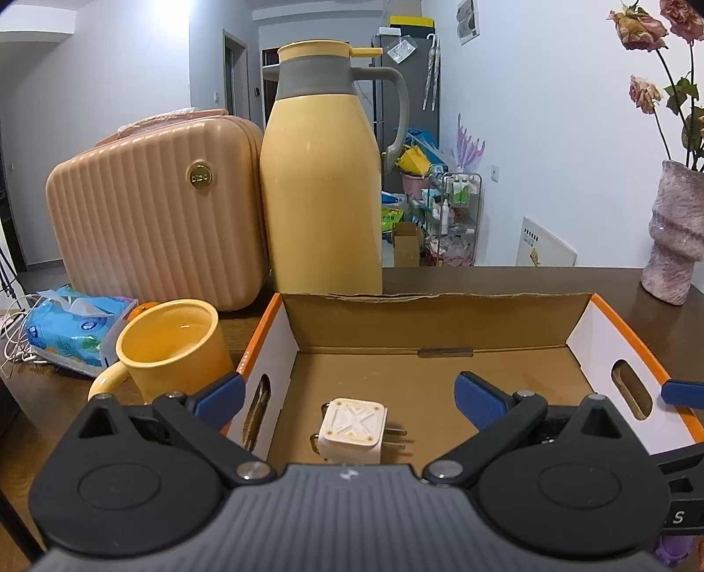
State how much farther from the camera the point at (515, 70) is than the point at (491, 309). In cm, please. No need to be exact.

85 cm

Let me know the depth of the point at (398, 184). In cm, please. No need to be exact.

276 cm

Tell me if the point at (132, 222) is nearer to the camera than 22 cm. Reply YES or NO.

NO

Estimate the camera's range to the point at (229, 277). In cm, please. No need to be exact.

36 cm

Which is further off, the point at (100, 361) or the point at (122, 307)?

the point at (122, 307)

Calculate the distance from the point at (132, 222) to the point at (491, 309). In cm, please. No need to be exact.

40 cm

